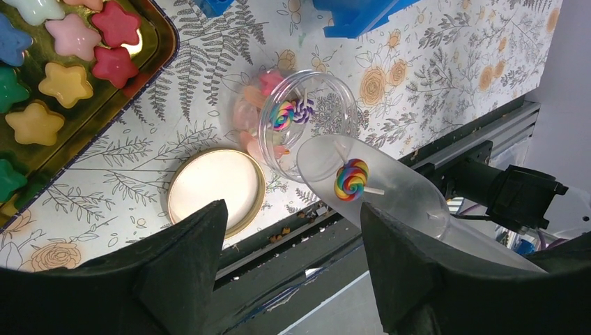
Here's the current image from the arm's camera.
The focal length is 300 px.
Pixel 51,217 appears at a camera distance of 0.195 meters.
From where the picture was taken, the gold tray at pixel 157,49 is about 0.191 meters away.
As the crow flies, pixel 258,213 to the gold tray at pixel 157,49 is 0.168 meters.
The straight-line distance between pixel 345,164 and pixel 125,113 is 0.156 meters.
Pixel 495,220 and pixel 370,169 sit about 0.318 meters from each other.
